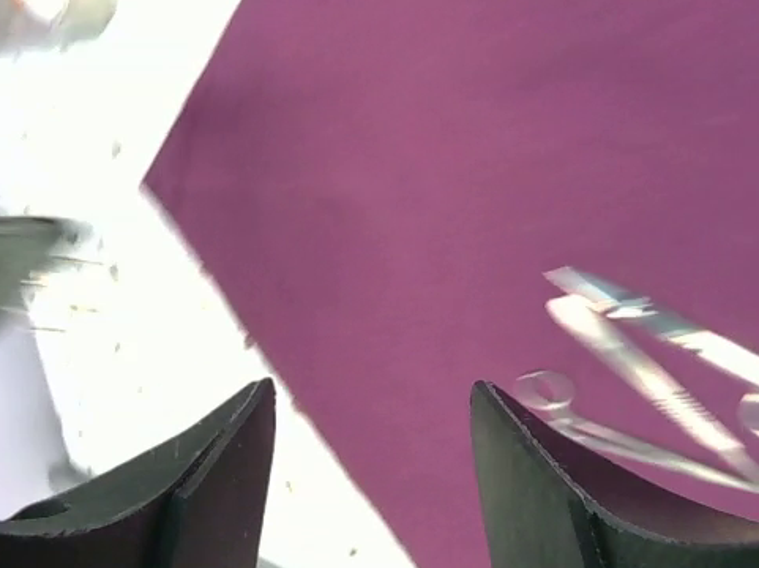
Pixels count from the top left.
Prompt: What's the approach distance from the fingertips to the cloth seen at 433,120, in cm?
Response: Looks like 21.0 cm.

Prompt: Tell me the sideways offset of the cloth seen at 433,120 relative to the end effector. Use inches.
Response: 1.2 in to the right, approximately.

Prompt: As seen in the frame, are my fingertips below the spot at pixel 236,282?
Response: Yes.

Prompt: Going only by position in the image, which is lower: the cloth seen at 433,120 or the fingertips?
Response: The fingertips are lower in the image.

